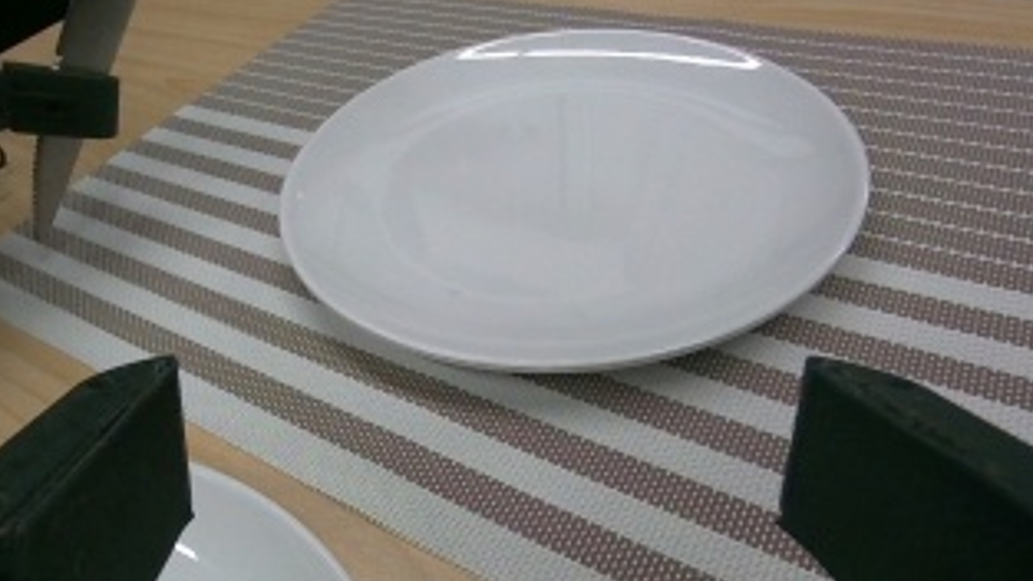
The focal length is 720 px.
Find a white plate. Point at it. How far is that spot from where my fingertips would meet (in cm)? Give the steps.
Where the fingertips would meet: pixel (480, 384), depth ≈ 11.2 cm
White plate: pixel (572, 199), depth ≈ 26.3 cm
Forward = object depth - fingertip depth = 26.3 - 11.2 = 15.1 cm
Right of the fingertips ≈ 4.6 cm
Down from the fingertips ≈ -5.9 cm
Distance = √(forward² + right² + down²) = √(15.1² + 4.6² + (-5.9)²) = 16.9 cm
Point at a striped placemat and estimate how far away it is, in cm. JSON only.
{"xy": [589, 483], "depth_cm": 18.7}
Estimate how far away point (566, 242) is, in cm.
24.7
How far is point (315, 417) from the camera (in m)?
0.217
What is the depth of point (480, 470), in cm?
19.5
